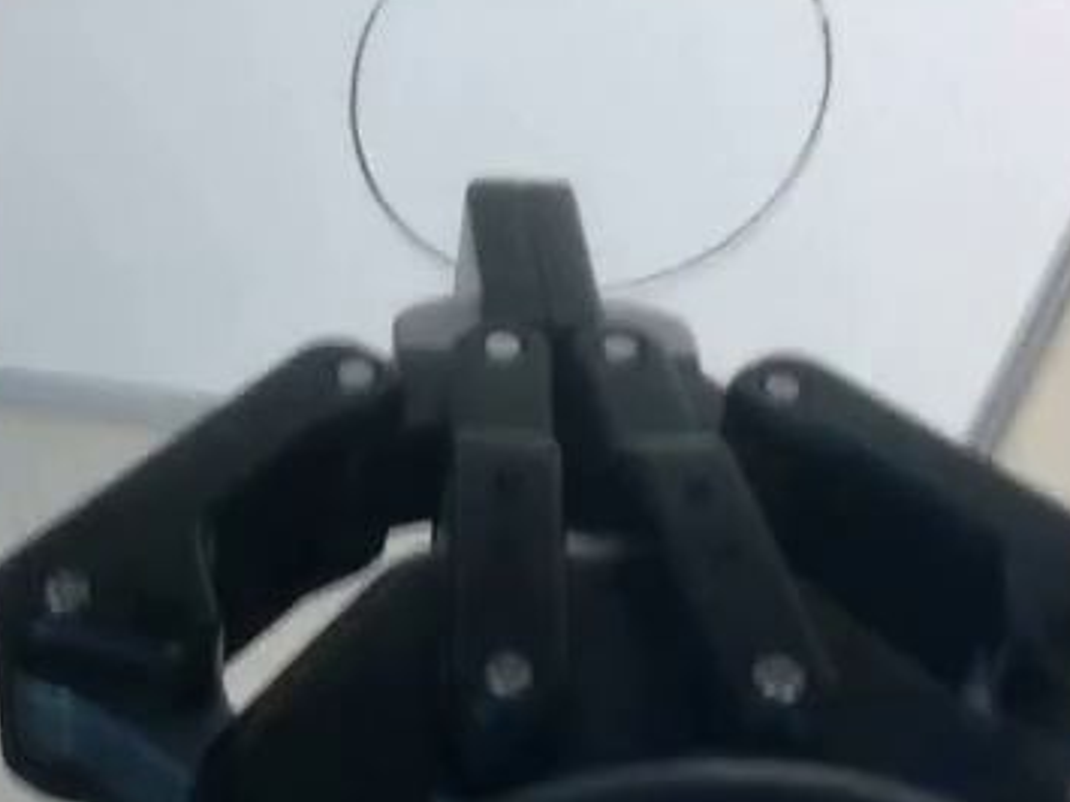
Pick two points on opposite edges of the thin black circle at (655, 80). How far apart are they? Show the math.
True size: about 15.1 cm
Edges: (364, 29), (827, 111)
Size in the image = sqrt((827 - 364)^2 + (111 - 29)^2) = 470 px
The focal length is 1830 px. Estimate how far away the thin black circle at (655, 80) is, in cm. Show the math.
Distance from the camera = focal length * true size / size in the image = 1830 * 15.1 / 470 = 58.8 cm
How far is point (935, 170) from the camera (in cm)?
60.6
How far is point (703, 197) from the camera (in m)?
0.615
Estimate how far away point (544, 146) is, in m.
0.604
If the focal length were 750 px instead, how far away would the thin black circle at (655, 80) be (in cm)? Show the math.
Distance from the camera = focal length * true size / size in the image = 750 * 15.1 / 470 = 24.1 cm
